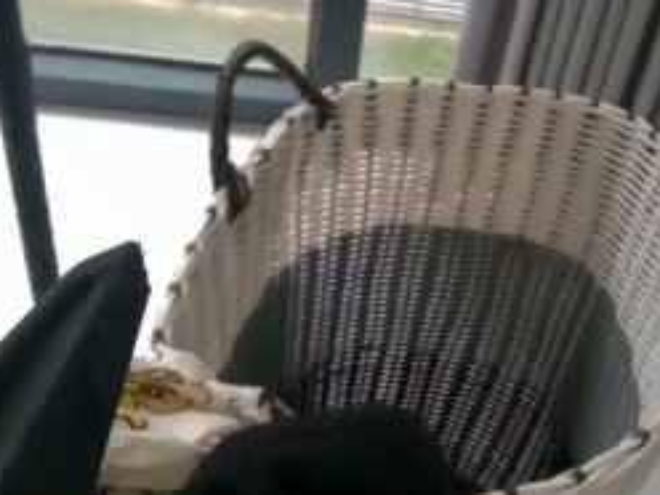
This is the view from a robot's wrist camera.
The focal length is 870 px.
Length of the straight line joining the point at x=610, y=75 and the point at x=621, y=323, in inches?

Approx. 19.9 in.

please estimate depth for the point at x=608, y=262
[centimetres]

Approx. 75.0 cm.

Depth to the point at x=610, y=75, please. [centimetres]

Approx. 110.7 cm.

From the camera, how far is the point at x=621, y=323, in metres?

Approx. 0.710 m.

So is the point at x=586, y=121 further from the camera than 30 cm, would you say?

Yes.

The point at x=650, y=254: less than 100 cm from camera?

Yes.

